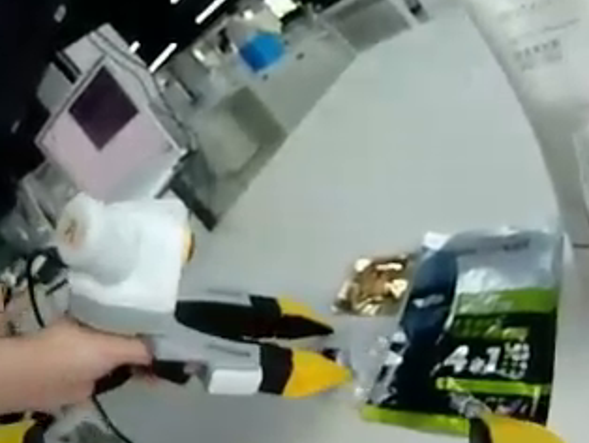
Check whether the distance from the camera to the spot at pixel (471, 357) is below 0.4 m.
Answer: Yes.
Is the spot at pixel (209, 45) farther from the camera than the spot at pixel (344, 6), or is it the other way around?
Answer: The spot at pixel (209, 45).
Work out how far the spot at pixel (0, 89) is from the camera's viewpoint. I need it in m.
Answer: 0.61 m.
